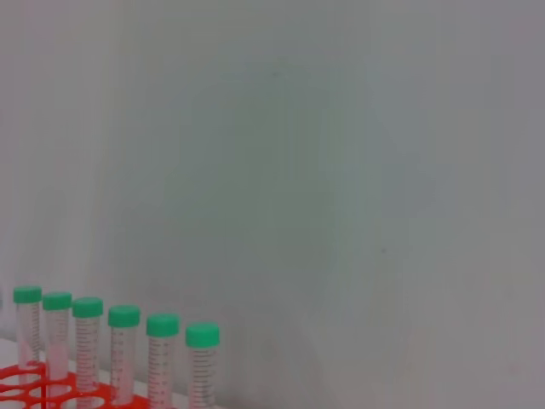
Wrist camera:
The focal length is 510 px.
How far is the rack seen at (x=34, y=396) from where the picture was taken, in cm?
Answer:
~35.4 centimeters
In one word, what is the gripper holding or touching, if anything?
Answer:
Nothing
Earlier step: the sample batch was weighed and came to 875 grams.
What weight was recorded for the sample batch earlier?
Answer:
875 grams
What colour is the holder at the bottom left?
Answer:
The holder is red.
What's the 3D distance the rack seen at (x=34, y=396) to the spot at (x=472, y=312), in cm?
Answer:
~30.8 centimeters
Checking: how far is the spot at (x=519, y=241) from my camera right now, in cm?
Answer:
~35.5 centimeters
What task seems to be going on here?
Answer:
It isn't clear, but it may involve handling the capped tubes in the rack.
